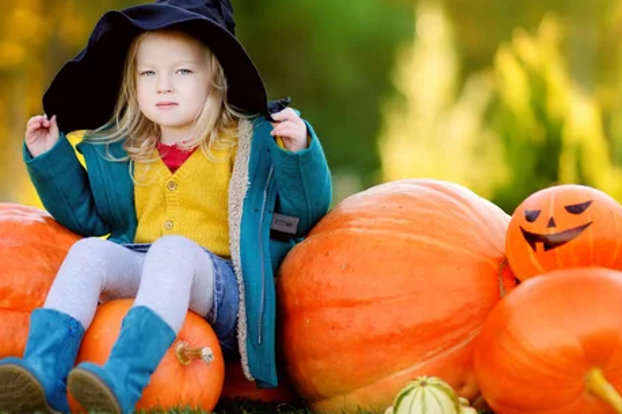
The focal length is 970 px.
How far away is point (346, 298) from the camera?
9.73 feet

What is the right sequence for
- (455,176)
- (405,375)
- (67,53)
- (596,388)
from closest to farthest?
(596,388)
(405,375)
(455,176)
(67,53)

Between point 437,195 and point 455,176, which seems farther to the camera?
point 455,176

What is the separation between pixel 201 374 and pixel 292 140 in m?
0.79

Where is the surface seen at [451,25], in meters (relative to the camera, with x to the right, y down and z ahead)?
(2.15, -2.78, 14.70)

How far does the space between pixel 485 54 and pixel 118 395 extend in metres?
14.0

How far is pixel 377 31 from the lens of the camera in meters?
13.1

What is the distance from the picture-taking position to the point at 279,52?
13285mm

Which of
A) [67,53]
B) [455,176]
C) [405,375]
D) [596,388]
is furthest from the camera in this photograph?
[67,53]

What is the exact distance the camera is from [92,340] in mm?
2745

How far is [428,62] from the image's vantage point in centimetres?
959

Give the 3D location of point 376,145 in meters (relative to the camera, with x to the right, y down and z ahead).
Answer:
(0.87, -0.82, 12.88)

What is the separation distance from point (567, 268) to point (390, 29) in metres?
10.9

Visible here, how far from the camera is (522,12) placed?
1525cm

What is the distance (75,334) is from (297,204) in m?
0.86

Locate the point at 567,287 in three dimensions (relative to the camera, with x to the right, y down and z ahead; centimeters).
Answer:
(67, 21, 255)

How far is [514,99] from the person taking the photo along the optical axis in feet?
27.6

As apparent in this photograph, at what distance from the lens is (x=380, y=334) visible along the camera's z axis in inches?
114

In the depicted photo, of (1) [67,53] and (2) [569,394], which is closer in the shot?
(2) [569,394]

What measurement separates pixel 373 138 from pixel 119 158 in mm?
10015

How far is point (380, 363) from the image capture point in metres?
2.90

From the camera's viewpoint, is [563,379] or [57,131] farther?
[57,131]

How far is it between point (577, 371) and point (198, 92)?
1.50 meters
